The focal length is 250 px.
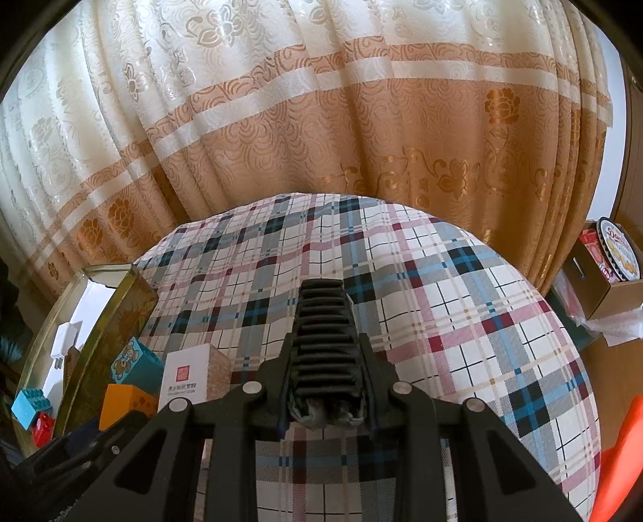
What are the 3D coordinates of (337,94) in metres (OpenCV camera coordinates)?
(0.019, -0.261, 0.282)

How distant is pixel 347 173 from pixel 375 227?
0.649 feet

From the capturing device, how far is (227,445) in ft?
0.17

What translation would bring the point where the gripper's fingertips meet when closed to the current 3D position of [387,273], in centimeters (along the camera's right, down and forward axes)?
(4.3, -3.9, 4.2)

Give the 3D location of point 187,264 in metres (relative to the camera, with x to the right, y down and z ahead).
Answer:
(-0.162, -0.014, 0.260)

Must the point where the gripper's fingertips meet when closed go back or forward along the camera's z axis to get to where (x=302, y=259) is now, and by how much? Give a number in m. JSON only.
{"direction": "forward", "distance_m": 0.079}

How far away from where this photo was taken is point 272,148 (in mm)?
306

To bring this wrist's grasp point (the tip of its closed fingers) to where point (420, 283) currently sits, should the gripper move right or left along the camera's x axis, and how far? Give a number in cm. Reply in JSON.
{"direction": "right", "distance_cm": 6.3}

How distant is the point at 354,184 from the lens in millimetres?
380

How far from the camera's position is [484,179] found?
0.40 meters

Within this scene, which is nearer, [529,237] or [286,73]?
[286,73]

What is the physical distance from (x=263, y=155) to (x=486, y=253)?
30.2 centimetres

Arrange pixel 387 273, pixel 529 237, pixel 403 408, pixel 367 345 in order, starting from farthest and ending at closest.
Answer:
pixel 529 237, pixel 387 273, pixel 367 345, pixel 403 408

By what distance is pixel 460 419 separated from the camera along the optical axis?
6.2 cm

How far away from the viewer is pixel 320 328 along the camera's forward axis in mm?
99

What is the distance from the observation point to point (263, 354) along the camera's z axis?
15.6cm

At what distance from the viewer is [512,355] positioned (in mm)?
101

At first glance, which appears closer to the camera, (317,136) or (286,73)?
(286,73)

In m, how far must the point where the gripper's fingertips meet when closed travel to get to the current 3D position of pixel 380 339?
0.04

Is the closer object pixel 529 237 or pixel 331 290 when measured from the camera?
pixel 331 290

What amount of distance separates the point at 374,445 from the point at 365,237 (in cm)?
15.7

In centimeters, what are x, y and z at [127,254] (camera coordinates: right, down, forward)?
(-41.6, -4.7, 39.8)

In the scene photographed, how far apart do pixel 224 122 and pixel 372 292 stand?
0.969 ft

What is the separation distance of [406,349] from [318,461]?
3.08 inches

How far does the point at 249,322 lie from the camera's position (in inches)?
7.07

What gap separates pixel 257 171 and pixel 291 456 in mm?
341

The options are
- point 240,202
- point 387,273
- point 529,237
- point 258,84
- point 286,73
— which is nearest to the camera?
point 387,273
